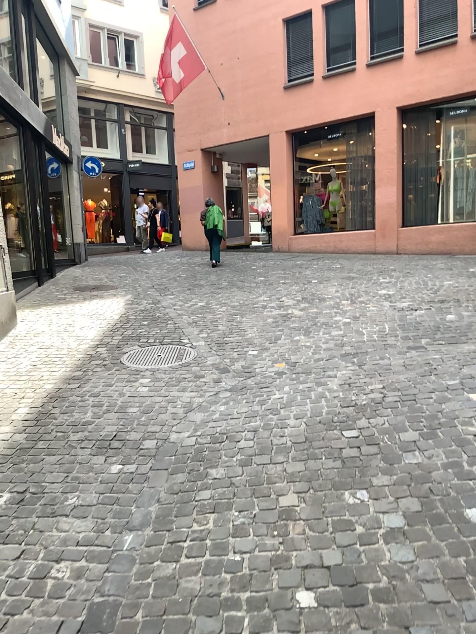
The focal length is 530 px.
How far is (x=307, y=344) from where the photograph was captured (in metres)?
4.99

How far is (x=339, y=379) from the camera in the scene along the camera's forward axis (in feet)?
13.1

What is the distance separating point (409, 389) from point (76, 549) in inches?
92.2

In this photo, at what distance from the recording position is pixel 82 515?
8.43ft

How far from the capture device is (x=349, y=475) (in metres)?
2.65

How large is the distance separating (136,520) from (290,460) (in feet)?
2.86

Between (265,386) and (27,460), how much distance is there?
175 centimetres

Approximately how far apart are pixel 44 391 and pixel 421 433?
2.84 metres

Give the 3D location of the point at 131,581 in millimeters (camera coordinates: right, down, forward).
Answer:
(-421, 1085, 2105)

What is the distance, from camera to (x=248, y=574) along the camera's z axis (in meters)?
2.07

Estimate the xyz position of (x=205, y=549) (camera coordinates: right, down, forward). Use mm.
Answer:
(-133, 1020, 2244)

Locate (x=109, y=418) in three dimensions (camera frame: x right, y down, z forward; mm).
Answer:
(-884, 751, 3652)

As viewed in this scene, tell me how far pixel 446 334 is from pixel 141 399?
2.73m

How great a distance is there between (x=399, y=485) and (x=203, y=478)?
1004 millimetres

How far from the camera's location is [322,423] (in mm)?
3273

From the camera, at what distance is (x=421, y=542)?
2.11 meters

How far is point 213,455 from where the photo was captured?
3.05 m

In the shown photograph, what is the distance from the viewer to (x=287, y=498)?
254cm
